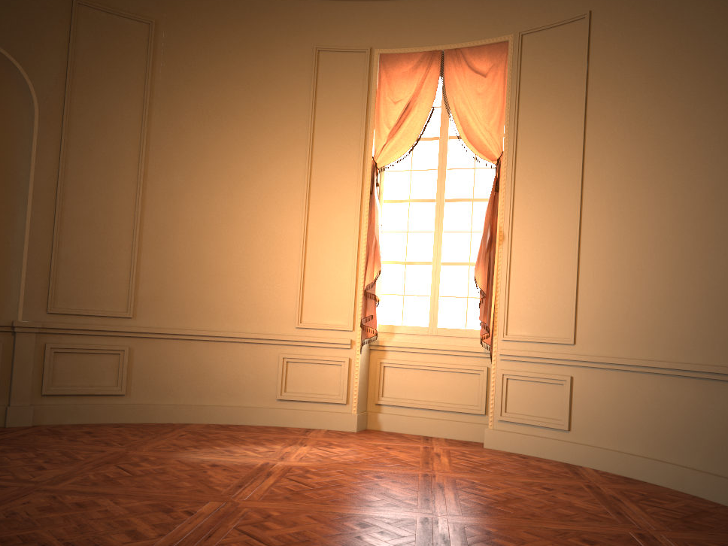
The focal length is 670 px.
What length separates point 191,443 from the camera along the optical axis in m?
5.35

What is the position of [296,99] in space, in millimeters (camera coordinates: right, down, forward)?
(-666, -1721, 6761)

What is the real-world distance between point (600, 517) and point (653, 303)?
1.84 metres

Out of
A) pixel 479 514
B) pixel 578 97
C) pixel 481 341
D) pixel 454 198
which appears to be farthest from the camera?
pixel 454 198

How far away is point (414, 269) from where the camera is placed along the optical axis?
21.6 feet

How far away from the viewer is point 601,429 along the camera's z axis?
202 inches

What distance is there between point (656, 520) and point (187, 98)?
5408mm

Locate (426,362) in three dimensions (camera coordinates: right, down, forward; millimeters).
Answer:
(612, 869, 6448)

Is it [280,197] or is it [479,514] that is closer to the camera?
[479,514]

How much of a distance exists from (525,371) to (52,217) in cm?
434

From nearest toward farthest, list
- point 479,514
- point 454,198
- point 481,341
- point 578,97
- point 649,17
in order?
point 479,514, point 649,17, point 578,97, point 481,341, point 454,198

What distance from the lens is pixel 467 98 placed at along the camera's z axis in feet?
20.8

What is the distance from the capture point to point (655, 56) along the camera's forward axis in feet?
16.7

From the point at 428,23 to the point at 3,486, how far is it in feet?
17.3

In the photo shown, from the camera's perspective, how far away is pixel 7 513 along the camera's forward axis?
3.26m

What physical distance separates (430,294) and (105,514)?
12.6 ft

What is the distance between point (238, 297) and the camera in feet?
21.5

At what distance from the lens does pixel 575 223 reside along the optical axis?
5510 mm

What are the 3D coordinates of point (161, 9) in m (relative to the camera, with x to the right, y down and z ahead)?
(-1.92, -2.50, 6.55)

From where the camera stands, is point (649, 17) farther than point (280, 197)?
No

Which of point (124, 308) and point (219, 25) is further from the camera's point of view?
point (219, 25)

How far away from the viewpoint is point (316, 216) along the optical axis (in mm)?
6652

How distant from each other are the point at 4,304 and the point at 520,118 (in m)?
4.82
